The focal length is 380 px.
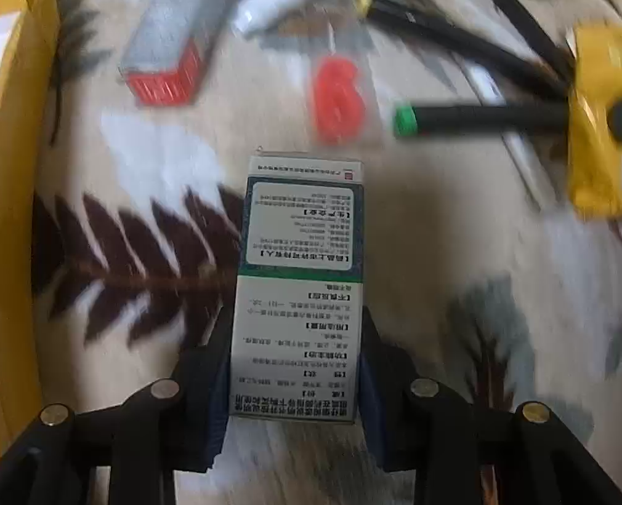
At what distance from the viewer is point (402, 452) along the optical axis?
0.069 meters

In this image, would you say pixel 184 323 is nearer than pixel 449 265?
Yes

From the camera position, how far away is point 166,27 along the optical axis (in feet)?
0.412

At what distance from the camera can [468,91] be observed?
184 millimetres

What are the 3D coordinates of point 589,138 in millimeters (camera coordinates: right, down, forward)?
(99, -37, 103)

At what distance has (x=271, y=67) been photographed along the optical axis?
0.162 m

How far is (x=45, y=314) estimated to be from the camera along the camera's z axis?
0.392 ft

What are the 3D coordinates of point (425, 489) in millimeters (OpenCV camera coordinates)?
(20, 42, 55)

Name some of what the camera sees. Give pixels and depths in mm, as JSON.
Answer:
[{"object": "yellow-rimmed tray", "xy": [15, 146], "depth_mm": 107}, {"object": "green-and-white medicine box", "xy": [300, 286], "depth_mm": 98}]

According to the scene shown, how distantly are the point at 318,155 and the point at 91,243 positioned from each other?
99 millimetres

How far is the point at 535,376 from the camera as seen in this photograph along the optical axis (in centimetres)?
14.8

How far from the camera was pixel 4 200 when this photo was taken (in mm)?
100

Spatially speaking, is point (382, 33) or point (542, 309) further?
point (382, 33)

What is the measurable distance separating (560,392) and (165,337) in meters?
0.178

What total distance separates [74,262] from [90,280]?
0.034 ft

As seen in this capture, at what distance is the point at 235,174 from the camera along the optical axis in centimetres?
14.5

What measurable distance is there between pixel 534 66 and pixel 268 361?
0.685 ft

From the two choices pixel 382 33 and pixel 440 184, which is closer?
pixel 440 184
